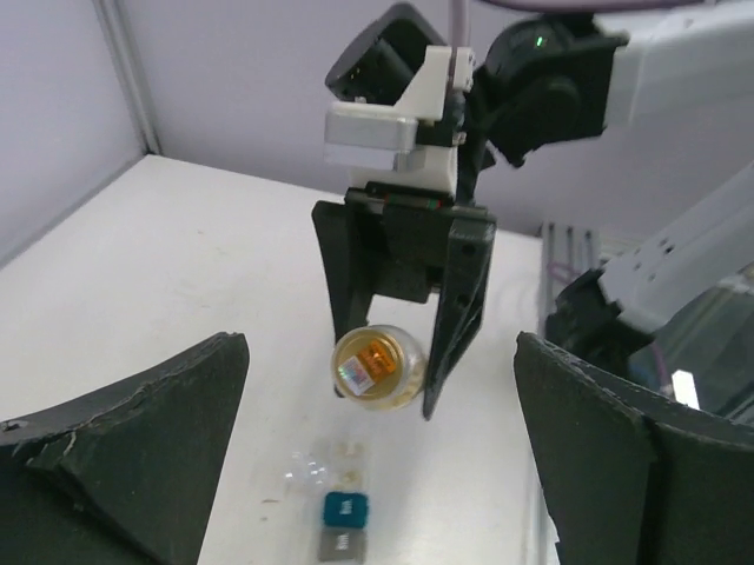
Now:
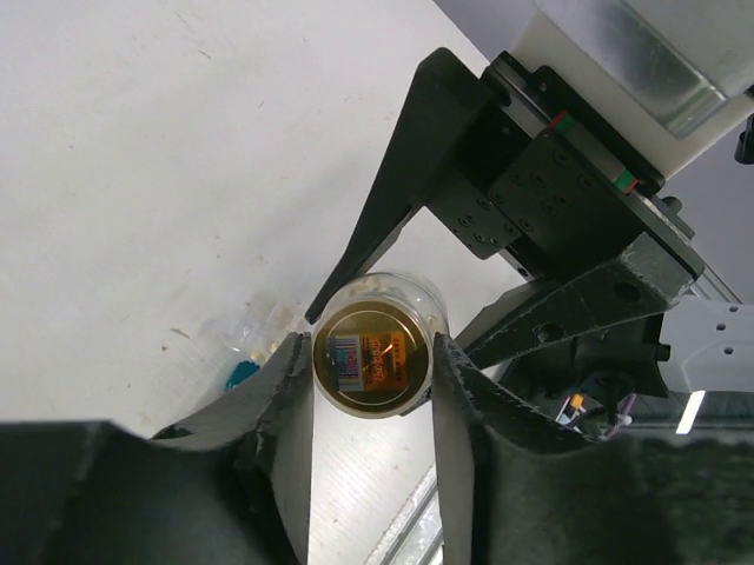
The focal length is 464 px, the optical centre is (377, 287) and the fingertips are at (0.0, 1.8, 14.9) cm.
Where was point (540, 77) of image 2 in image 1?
[370, 187]
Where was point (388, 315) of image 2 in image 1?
[364, 336]
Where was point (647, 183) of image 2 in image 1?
[445, 199]
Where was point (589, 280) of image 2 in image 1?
[452, 257]
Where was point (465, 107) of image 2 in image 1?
[341, 217]
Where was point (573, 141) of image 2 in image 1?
[399, 202]
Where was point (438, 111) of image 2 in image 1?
[332, 228]
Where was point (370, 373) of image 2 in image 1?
[372, 371]
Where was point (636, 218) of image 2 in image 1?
[447, 216]
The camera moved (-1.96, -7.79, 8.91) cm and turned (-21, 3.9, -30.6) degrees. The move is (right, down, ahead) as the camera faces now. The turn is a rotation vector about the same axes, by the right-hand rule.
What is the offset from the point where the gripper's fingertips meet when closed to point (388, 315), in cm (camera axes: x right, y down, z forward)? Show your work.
Same point in image 1: (364, 336)
Lens distortion: small
Without the rotation = (364, 336) rotated by (21, -3.9, 30.6) degrees = (354, 148)
Disparity in y = 148 - 315 = -167 px
Pixels from centre = 148 - 287 = -139 px
Depth = (focal length * move down - pixels from centre * move ahead) / disparity = (464 * (-7.79) - (-139) * 8.91) / (-167) = (-3614.56 - (-1238.49)) / (-167) = -2376.07 / (-167) = 14.2 cm
Right of the camera = (x - centre x) * depth / focal length = (388 - 377) * 14.2 / 464 = 0.3 cm
Down from the camera = (y - centre y) * depth / focal length = (315 - 287) * 14.2 / 464 = 0.9 cm
From the fingertips = (right, down, depth) - fingertips = (0.3, 0.9, 14.2) - (0.0, 1.8, 14.9) = (0.3, -0.9, -0.7) cm
Between the fingers? maybe
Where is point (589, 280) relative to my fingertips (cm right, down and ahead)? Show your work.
Same point in image 1: (452, 257)
Lens distortion: small
Without the rotation = (452, 257) rotated by (21, -3.9, 30.6) degrees = (477, 123)
Disparity in y = 123 - 280 = -157 px
Pixels from centre = 123 - 287 = -164 px
Depth = (focal length * move down - pixels from centre * move ahead) / disparity = (464 * (-7.79) - (-164) * 8.91) / (-157) = (-3614.56 - (-1461.24)) / (-157) = -2153.32 / (-157) = 13.7 cm
Right of the camera = (x - centre x) * depth / focal length = (589 - 377) * 13.7 / 464 = 6.3 cm
Down from the camera = (y - centre y) * depth / focal length = (280 - 287) * 13.7 / 464 = -0.2 cm
From the fingertips = (right, down, depth) - fingertips = (6.3, -0.2, 13.7) - (0.0, 1.8, 14.9) = (6.3, -2.0, -1.2) cm
Between the fingers? no
